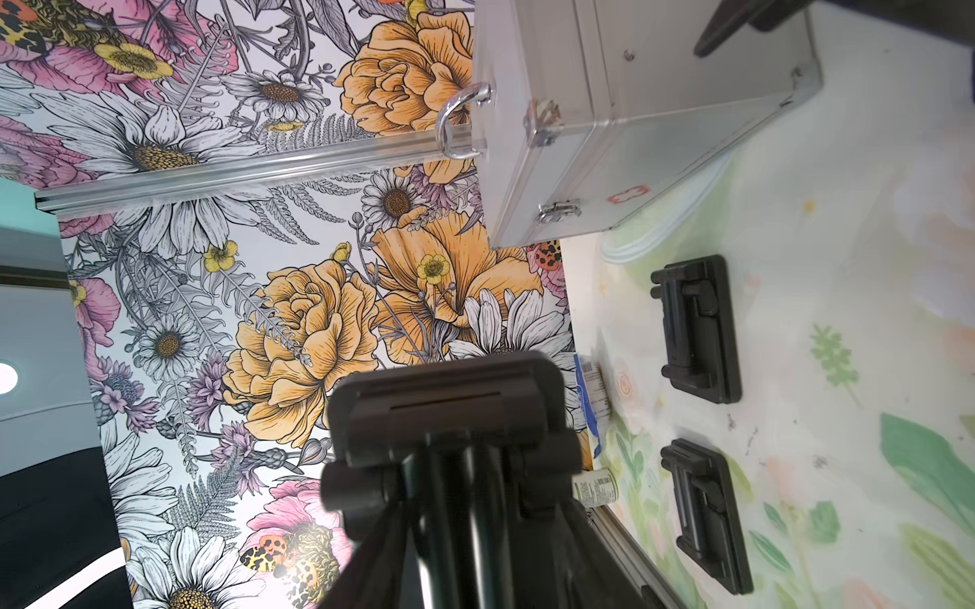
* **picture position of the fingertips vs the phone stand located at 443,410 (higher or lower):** Lower.
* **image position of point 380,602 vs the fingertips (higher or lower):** Lower.
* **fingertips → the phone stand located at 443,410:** 35 millimeters.
